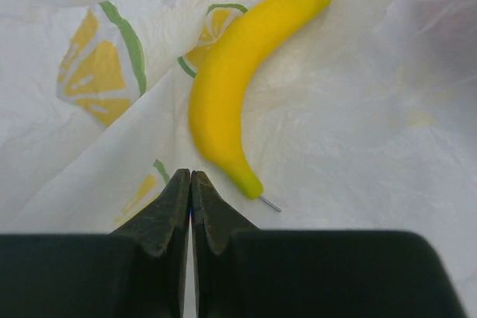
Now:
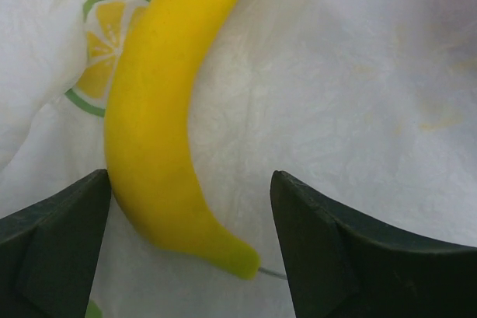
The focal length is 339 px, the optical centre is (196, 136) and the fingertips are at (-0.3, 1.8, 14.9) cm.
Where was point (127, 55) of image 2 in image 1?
[220, 44]
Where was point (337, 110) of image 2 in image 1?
[351, 105]
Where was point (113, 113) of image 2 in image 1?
[200, 77]
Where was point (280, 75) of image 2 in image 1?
[319, 80]
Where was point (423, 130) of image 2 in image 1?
[406, 127]
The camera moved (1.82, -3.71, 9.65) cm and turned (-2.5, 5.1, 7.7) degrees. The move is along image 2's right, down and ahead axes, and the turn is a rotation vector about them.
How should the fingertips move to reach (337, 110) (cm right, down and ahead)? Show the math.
Match in image 1: (351, 105)
Lens distortion: small
Without the rotation = (351, 105) rotated by (2.5, -5.1, -7.7) degrees = (310, 73)
Disparity in y = 73 − 110 = -37 px
Pixels from centre = 73 − 136 = -63 px
Depth = (focal length × move down − pixels from centre × move ahead) / disparity = (339 × (-3.71) − (-63) × 9.65) / (-37) = (-1257.69 − (-607.95)) / (-37) = -649.74 / (-37) = 17.6 cm
Right of the camera = (x − centre x) × depth / focal length = (337 − 196) × 17.6 / 339 = 7.3 cm
Down from the camera = (y − centre y) × depth / focal length = (110 − 136) × 17.6 / 339 = -1.3 cm
Offset = (right, down, depth) − fingertips = (7.3, -1.3, 17.6) − (-0.3, 1.8, 14.9) = (7.6, -3.1, 2.7) cm
Between the fingers? no
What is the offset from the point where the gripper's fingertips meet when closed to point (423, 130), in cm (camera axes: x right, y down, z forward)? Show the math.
Match in image 1: (406, 127)
Lens distortion: small
Without the rotation = (406, 127) rotated by (2.5, -5.1, -7.7) degrees = (363, 88)
Disparity in x = 363 − 423 = -60 px
Pixels from centre = 363 − 196 = 167 px
Depth = (focal length × move right − pixels from centre × move ahead) / disparity = (339 × 1.82 − 167 × 9.65) / (-60) = (616.98 − 1611.55) / (-60) = -994.57 / (-60) = 16.6 cm
Right of the camera ≈ 11.3 cm
Down from the camera ≈ -0.3 cm
Offset = (right, down, depth) − fingertips = (11.3, -0.3, 16.6) − (-0.3, 1.8, 14.9) = (11.6, -2.1, 1.7) cm
Between the fingers? no
